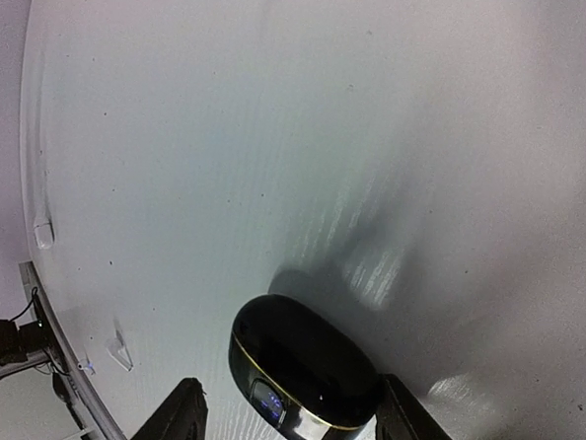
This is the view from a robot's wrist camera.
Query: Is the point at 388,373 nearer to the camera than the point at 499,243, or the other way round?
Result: The point at 499,243
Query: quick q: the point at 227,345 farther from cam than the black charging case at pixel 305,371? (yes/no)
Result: Yes
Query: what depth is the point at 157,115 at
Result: 5.8 inches
